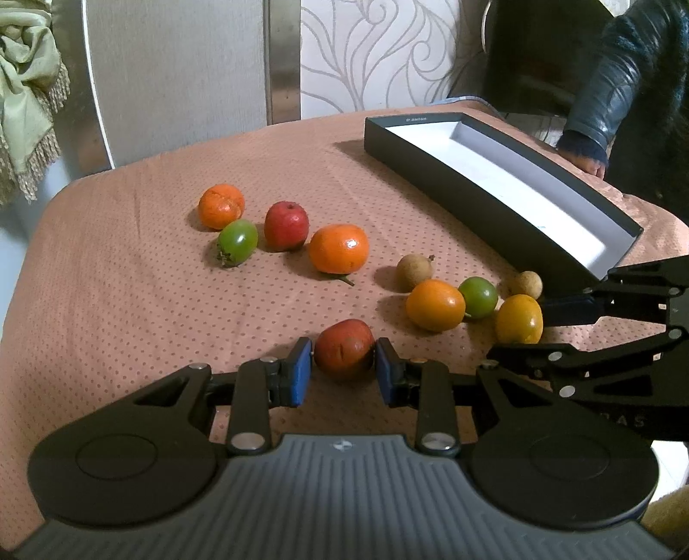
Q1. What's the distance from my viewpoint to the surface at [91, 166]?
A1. 375 mm

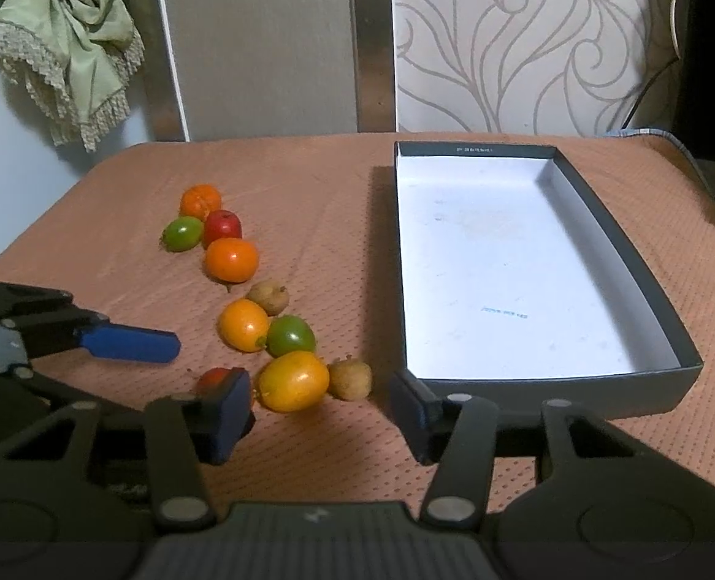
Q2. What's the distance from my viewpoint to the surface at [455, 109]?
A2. 675 mm

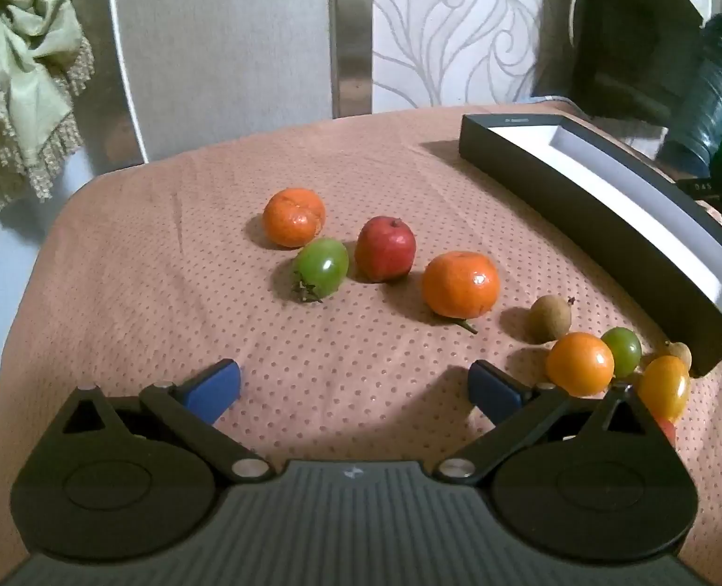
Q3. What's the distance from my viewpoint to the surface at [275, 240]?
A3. 208 mm

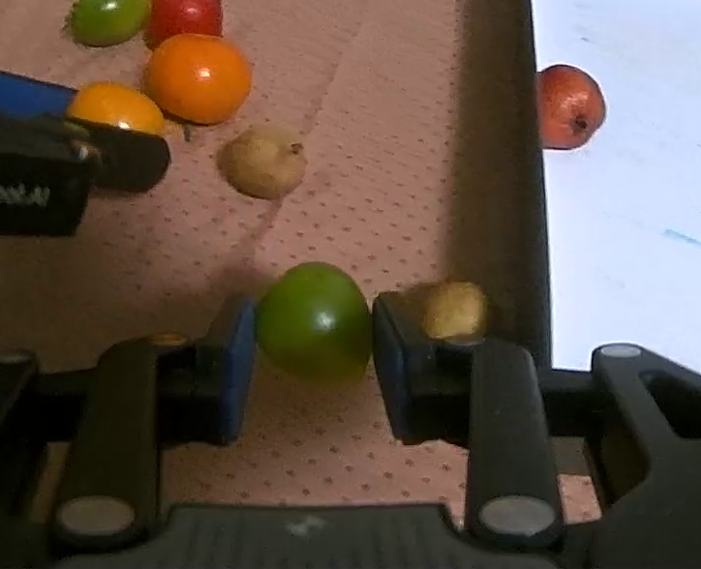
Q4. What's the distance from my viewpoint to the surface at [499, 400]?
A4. 86 mm

